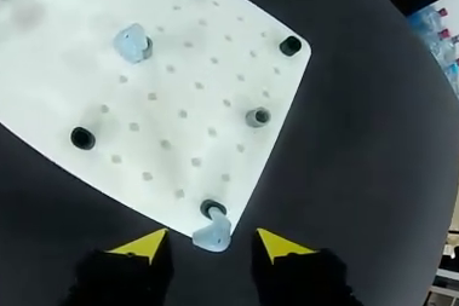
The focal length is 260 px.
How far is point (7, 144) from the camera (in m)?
0.11
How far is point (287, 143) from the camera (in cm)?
17.1
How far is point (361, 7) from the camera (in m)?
0.22
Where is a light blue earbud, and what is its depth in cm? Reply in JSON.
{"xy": [211, 235], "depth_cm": 11.3}
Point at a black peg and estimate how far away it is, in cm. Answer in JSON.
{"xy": [213, 209], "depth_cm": 13.3}
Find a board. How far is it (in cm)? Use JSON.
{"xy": [33, 64], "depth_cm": 11.6}
